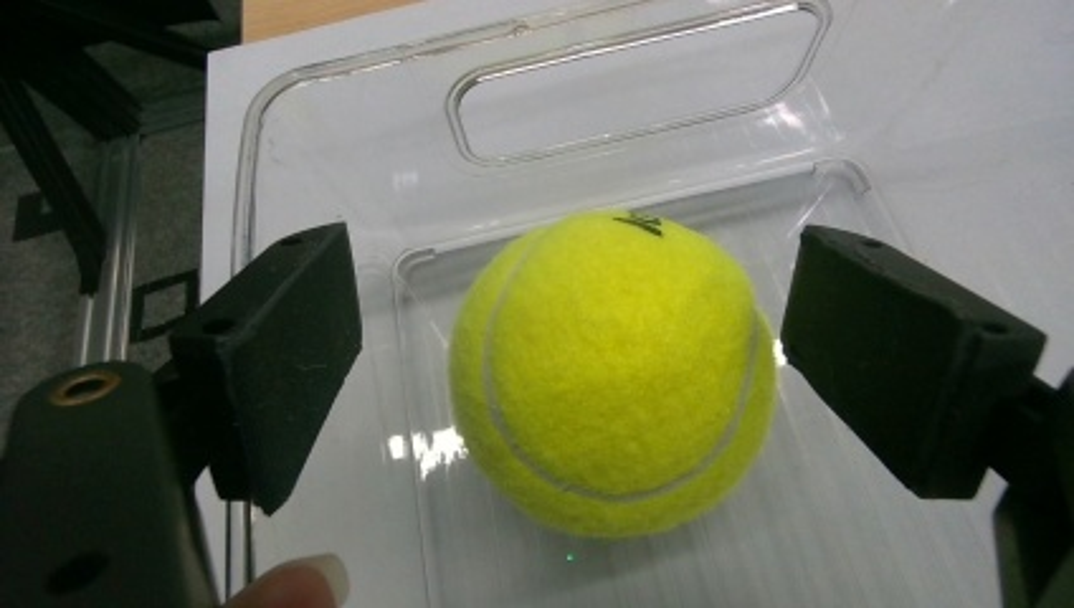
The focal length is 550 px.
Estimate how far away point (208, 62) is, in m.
0.22
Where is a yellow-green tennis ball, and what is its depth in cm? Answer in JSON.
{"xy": [614, 366], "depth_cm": 8.5}
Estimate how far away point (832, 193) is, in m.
0.17
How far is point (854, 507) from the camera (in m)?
0.13
